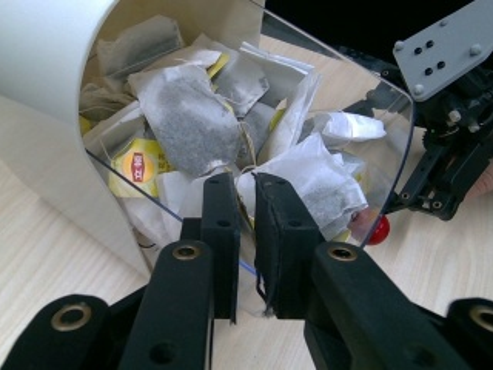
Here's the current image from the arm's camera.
The maximum extent of the white tea bag at (194, 124) is roughly 5.5 centimeters.
Relative to the camera, the white tea bag at (194, 124) sits at a depth of 15.7 centimeters.
